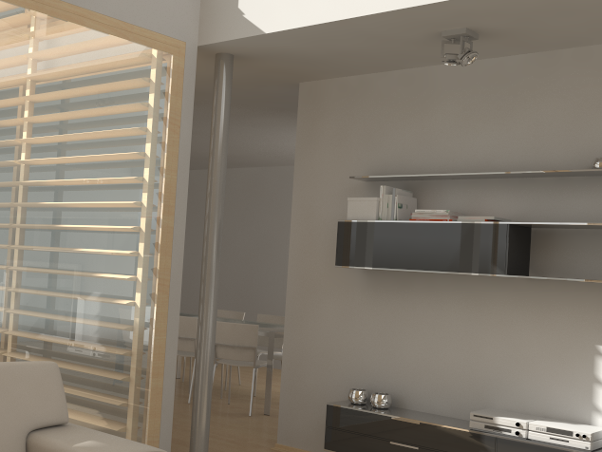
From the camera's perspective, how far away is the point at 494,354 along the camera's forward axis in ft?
16.8

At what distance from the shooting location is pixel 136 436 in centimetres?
502

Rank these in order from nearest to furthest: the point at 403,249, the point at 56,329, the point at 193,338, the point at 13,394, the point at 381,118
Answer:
the point at 13,394
the point at 56,329
the point at 403,249
the point at 381,118
the point at 193,338

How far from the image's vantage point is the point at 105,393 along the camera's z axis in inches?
190

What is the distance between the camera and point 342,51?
5.33 meters

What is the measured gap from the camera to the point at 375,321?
5672 millimetres

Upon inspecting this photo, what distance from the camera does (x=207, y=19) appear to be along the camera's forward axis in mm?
5333

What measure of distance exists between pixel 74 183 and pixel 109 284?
0.63 metres

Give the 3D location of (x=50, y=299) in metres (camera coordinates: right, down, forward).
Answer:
(-1.37, 0.40, 4.54)

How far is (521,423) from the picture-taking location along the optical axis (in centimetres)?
470

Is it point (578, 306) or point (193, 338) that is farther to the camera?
point (193, 338)

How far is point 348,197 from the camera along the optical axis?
5.90m

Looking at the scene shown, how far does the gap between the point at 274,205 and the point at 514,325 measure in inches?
258

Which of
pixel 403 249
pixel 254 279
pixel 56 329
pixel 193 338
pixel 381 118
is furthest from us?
pixel 254 279

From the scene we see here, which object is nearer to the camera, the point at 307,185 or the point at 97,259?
the point at 97,259

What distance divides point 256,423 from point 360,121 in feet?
9.13

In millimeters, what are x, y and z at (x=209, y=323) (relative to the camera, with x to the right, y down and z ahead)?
(-593, 630, 5415)

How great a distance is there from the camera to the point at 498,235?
4844 millimetres

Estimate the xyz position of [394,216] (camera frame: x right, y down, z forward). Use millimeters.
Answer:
(589, -62, 5354)

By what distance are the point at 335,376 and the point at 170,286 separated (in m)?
1.40

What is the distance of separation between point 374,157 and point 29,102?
2.38 meters

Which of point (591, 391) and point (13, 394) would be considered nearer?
point (13, 394)

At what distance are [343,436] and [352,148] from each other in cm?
196
